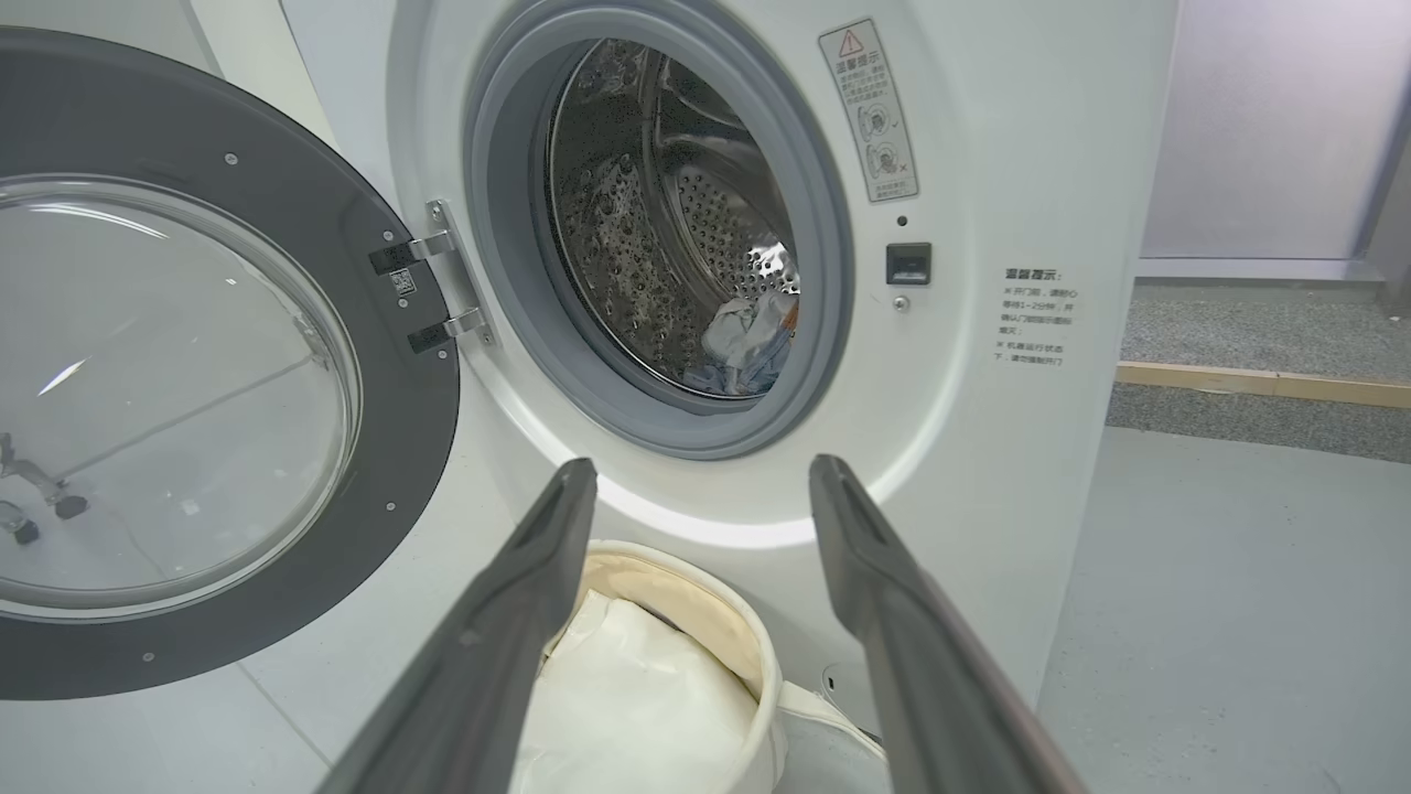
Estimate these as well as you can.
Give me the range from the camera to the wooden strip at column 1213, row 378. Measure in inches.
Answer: 26.8
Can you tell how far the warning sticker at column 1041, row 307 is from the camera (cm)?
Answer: 23.0
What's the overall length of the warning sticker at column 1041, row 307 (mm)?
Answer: 43
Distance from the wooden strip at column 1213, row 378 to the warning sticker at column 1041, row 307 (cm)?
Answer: 68.8
